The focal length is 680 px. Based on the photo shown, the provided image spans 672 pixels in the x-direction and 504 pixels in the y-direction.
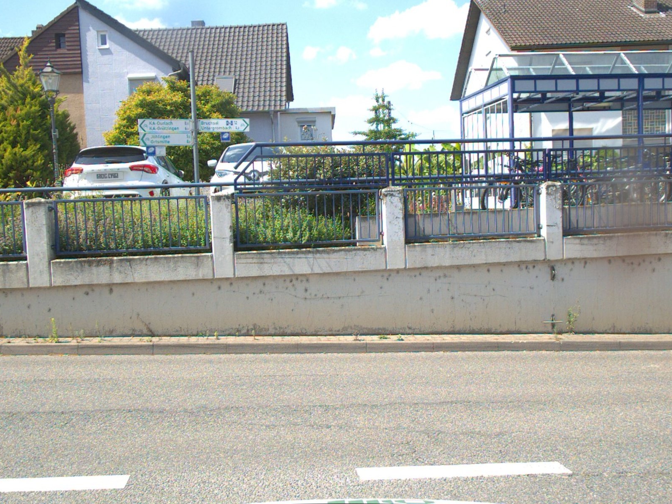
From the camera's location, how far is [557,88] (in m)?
13.3

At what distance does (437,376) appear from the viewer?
8082 millimetres

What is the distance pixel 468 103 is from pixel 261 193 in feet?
21.9

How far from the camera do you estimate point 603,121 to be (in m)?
29.9

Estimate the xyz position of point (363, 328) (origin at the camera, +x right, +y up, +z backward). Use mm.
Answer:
(409, -1104, -10273)

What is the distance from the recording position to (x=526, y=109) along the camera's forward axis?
15.7 m

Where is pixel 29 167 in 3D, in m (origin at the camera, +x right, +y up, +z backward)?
(-10.81, 2.84, -24.05)

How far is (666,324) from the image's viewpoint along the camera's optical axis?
1106 cm

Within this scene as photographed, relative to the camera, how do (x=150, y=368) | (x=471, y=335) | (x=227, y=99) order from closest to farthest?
(x=150, y=368) < (x=471, y=335) < (x=227, y=99)

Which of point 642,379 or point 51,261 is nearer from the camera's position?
point 642,379

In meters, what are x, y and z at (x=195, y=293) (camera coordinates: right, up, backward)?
(-2.05, -0.58, -9.95)

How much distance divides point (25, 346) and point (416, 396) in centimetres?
556

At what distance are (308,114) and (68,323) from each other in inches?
900

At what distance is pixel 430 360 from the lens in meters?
9.16

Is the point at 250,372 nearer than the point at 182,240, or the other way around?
the point at 250,372

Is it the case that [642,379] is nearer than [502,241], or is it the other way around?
[642,379]

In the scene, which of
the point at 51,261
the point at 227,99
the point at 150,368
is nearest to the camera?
the point at 150,368

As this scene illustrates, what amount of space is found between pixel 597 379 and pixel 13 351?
7539 millimetres

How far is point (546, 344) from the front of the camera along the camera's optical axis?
10.2 meters

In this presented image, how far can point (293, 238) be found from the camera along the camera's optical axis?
1009 cm

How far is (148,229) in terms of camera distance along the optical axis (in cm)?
1007

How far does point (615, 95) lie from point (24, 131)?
19.4 metres

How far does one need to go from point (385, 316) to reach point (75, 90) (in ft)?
77.8
